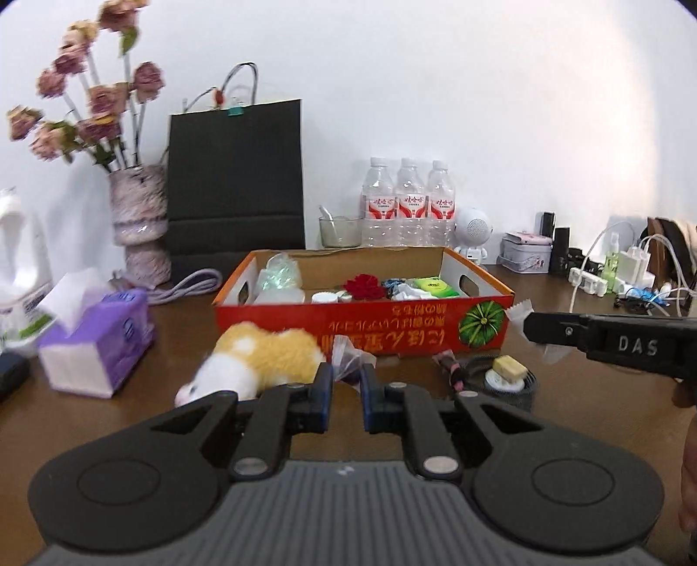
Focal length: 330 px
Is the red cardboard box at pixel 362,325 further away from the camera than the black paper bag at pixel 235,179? Nope
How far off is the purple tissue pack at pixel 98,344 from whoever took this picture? About 24.1 cm.
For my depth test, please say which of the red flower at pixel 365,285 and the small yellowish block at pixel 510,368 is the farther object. I think the red flower.
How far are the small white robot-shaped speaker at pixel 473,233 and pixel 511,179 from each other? Looks like 18.9 cm.
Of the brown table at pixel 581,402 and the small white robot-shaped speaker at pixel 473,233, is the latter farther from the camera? Yep
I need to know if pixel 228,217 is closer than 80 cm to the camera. Yep
